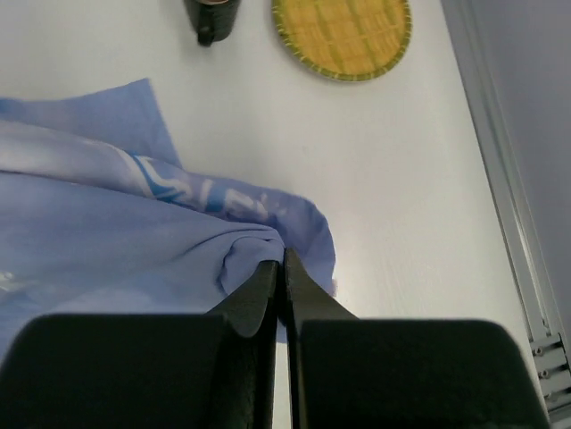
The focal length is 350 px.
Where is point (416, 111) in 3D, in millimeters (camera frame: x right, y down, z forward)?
(167, -133, 449)

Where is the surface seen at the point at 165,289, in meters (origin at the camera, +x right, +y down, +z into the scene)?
(-0.109, 0.067, 0.314)

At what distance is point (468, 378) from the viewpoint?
30 mm

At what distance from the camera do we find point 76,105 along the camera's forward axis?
1.210ft

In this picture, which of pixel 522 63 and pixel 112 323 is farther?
pixel 522 63

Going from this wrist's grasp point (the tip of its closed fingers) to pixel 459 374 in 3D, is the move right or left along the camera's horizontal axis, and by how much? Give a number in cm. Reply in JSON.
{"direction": "right", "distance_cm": 1.8}

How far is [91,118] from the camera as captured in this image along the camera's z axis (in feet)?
1.214

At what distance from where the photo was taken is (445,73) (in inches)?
18.32

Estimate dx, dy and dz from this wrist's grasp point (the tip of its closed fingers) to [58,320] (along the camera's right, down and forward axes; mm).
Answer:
(-20, -8, -115)

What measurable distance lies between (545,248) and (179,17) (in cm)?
56.6

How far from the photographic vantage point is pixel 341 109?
428mm

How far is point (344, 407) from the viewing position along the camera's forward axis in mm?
29

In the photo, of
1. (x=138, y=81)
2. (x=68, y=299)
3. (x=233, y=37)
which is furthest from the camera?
(x=233, y=37)

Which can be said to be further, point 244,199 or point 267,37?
point 267,37

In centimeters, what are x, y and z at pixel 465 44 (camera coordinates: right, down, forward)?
(25.0, -23.8, 48.6)

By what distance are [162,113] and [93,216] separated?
0.145 meters

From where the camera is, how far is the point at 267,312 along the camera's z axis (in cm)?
8.4

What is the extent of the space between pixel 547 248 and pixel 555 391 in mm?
189

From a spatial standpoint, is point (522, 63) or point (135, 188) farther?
point (522, 63)

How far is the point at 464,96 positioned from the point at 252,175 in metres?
0.308

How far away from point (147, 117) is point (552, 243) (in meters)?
0.550

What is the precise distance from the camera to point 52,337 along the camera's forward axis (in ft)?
0.107

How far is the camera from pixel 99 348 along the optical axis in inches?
1.26

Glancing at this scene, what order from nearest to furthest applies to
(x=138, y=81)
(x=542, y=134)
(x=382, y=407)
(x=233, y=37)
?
(x=382, y=407) < (x=138, y=81) < (x=233, y=37) < (x=542, y=134)

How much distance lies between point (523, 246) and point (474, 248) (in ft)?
0.296

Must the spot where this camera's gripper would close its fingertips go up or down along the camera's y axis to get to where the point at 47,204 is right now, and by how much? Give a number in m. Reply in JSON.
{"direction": "up", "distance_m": 0.026}

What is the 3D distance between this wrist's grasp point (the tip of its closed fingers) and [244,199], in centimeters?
21.4
